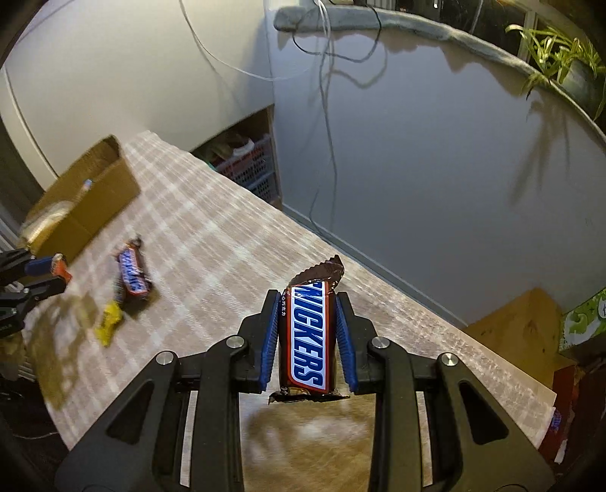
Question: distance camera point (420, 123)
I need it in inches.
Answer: roughly 16.4 in

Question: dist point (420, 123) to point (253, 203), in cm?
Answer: roughly 41.1 cm

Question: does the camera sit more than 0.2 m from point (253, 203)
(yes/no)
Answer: yes

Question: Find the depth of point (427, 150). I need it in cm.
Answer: roughly 45.0 cm

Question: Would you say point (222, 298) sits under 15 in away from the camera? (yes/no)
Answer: yes

